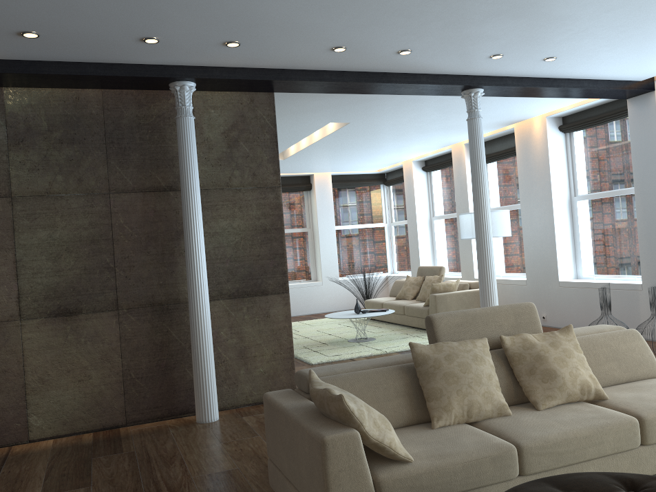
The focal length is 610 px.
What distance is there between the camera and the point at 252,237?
566 centimetres

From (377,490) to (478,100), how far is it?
180 inches

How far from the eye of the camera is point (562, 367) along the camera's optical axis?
356 cm

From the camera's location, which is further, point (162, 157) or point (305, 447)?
point (162, 157)

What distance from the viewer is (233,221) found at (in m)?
5.60

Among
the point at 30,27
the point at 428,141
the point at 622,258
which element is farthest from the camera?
the point at 428,141

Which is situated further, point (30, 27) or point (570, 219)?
point (570, 219)

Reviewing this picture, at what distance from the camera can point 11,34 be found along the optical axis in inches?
161

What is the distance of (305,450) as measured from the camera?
2.83 meters

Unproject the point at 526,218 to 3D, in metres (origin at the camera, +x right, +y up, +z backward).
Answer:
(2.98, 0.41, -9.14)

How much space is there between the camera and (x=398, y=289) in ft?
36.8

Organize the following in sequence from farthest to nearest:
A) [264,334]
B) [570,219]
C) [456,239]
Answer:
[456,239] → [570,219] → [264,334]

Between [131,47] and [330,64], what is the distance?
5.56ft

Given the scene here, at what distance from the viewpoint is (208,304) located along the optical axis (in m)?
5.25

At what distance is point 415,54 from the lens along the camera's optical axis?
5.23 m

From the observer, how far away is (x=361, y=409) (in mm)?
2787

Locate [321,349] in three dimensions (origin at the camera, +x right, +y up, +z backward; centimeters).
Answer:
(-8, -141, -829)

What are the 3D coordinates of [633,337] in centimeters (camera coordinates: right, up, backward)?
(204, -61, -408)

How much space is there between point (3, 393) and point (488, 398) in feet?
12.5

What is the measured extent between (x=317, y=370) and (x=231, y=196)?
2544 mm

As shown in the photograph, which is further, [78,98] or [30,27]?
[78,98]

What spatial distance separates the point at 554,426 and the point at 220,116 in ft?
12.7

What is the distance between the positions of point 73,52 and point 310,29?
1.79m
